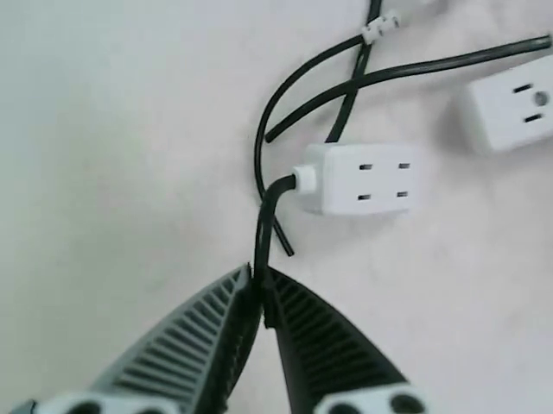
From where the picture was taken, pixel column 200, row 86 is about 19.8 cm away.
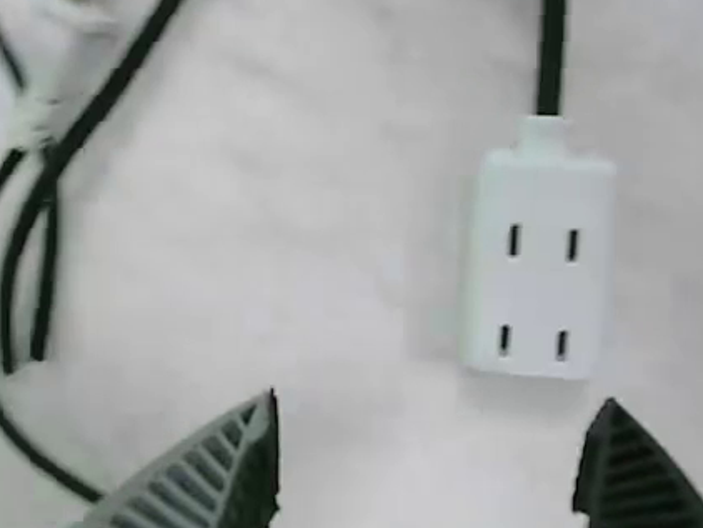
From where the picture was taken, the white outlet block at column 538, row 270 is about 18.0 cm away.
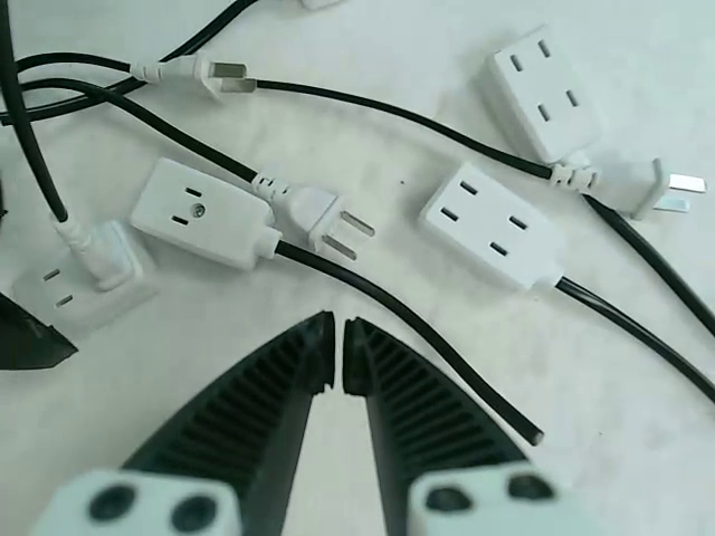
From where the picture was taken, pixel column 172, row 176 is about 19.6 cm away.
